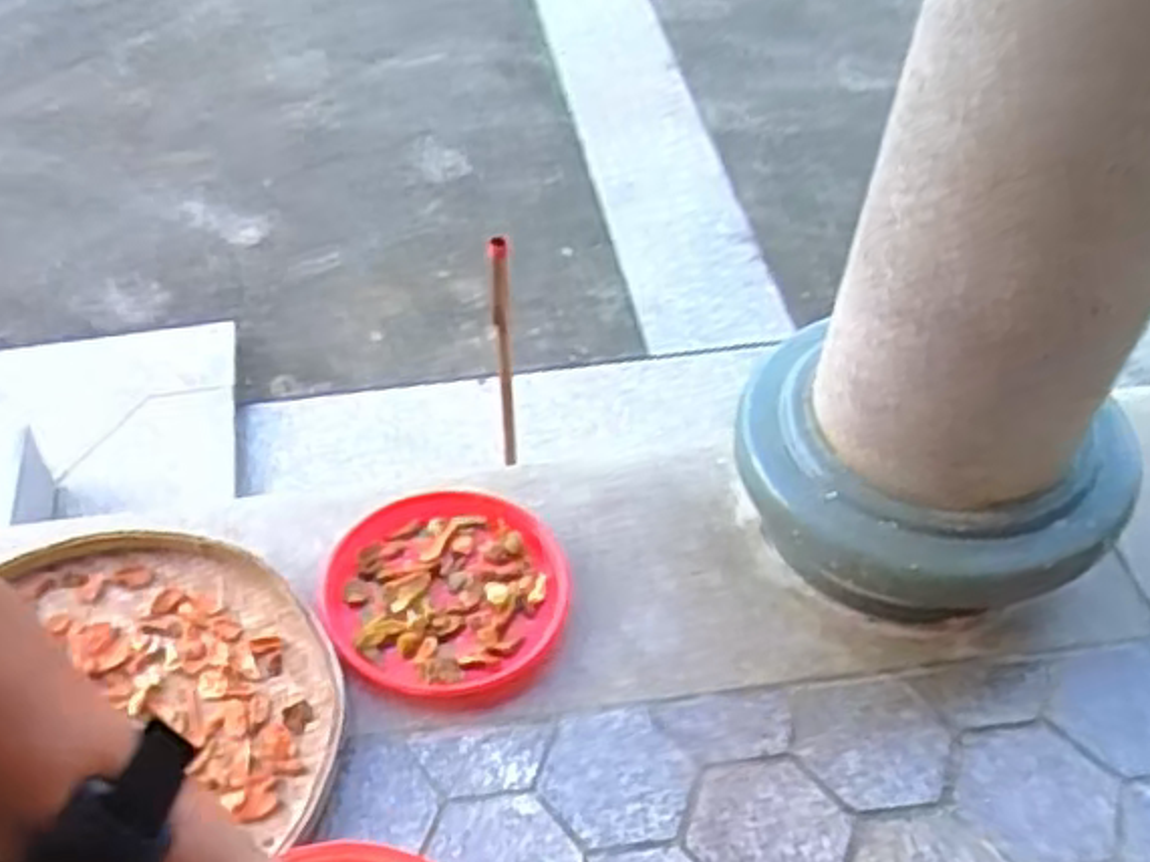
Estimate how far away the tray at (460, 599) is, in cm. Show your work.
Endpoints: (318, 599), (571, 598)
Real size ≈ 33.1 cm
Size in pixels = √((571 - 318)² + (599 - 598)²) = 253 px
Focal length ≈ 1130 px
Depth = focal length × real size / size in pixels = 1130 × 33.1 / 253 = 147.8 cm
